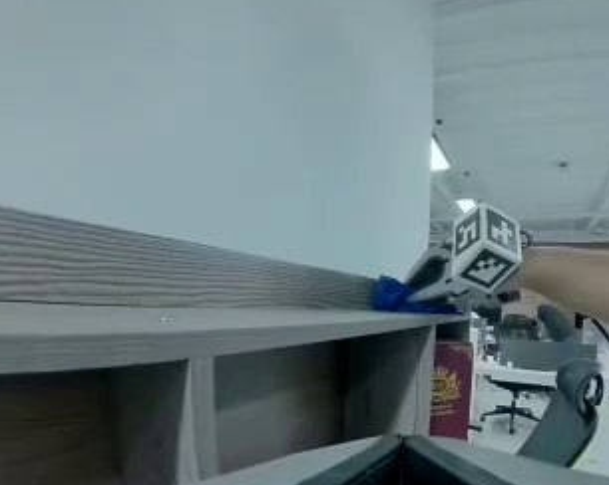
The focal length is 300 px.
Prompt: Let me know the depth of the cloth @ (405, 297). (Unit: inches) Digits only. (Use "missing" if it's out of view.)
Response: 17.0

